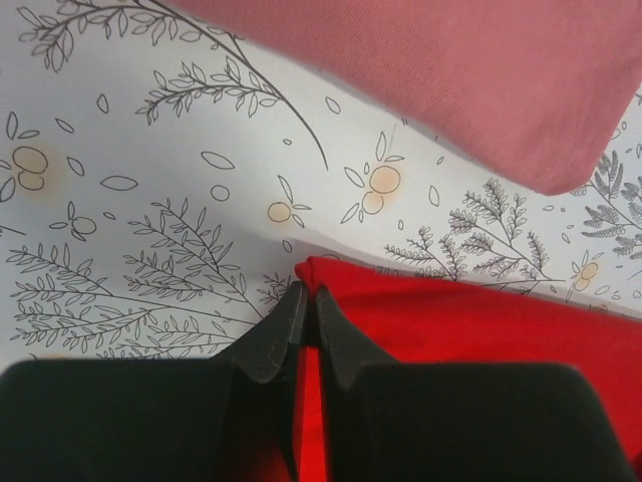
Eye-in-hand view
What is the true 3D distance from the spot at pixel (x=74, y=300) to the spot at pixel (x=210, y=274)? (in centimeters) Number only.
4.8
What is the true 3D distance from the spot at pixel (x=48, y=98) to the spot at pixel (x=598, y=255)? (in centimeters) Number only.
24.8
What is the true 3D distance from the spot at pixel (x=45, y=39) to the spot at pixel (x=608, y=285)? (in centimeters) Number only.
27.4
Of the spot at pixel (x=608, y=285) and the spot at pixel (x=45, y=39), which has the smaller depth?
spot at pixel (x=45, y=39)
